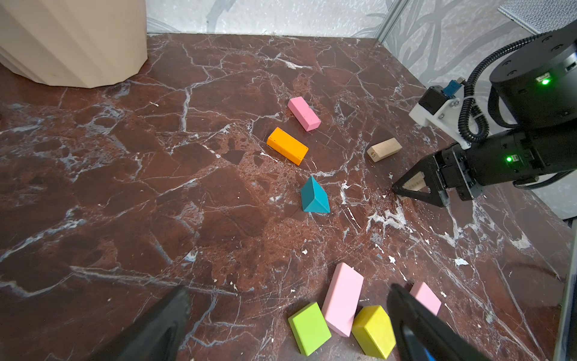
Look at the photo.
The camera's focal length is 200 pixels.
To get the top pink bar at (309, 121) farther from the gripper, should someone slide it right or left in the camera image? right
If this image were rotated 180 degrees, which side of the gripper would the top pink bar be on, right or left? left
